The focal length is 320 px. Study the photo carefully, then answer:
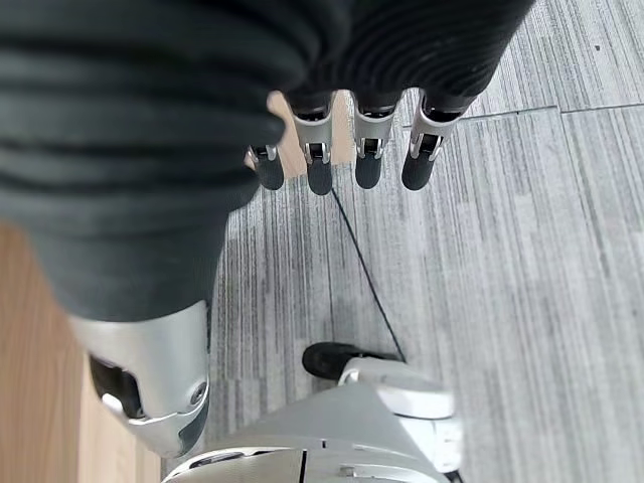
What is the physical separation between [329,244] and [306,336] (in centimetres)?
16.8

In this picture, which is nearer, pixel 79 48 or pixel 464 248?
pixel 79 48

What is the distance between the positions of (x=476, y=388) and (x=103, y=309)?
57.2 cm

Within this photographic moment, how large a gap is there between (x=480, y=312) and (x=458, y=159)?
0.268 metres

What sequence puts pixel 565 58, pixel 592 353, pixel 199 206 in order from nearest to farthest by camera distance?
1. pixel 199 206
2. pixel 592 353
3. pixel 565 58

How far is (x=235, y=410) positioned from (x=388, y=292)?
1.082ft

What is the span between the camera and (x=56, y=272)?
5.8cm

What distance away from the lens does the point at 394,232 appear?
55.9 cm

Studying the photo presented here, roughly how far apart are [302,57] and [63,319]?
2.071 feet

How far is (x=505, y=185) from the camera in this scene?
54.5 cm

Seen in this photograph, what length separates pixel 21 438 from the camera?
502mm

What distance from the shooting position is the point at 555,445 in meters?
0.474

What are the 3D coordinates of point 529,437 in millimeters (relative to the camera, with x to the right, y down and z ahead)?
(339, 274, 481)

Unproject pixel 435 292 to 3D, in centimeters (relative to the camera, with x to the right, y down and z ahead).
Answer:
(21.6, 5.9, 53.4)

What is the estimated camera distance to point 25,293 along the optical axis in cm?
54.4

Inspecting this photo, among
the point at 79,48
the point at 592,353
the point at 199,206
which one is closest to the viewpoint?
the point at 79,48

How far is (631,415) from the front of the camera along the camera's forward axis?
0.467 m

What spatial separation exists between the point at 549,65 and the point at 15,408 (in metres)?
1.088

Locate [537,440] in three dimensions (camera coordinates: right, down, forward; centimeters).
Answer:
(35.0, 27.8, 47.9)

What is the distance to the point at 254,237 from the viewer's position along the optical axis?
591 millimetres

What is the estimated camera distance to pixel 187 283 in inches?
2.68

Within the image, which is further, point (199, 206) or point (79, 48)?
point (199, 206)
